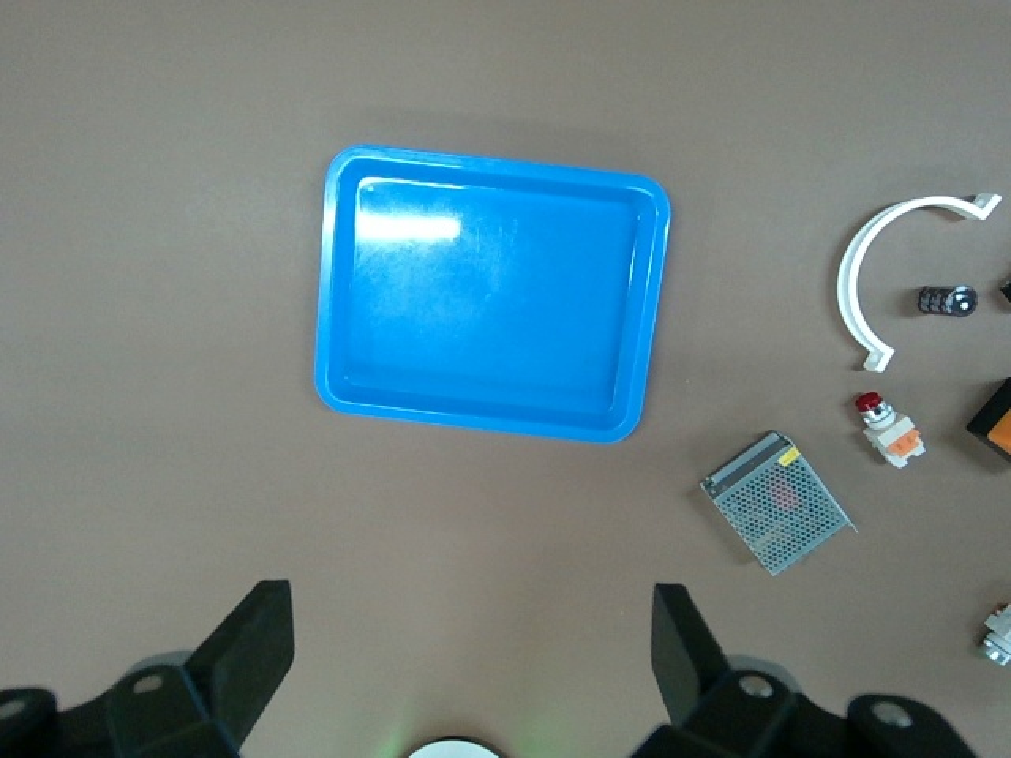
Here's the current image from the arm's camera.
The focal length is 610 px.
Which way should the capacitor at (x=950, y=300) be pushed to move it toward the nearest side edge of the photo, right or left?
right

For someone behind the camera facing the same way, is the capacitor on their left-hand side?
no

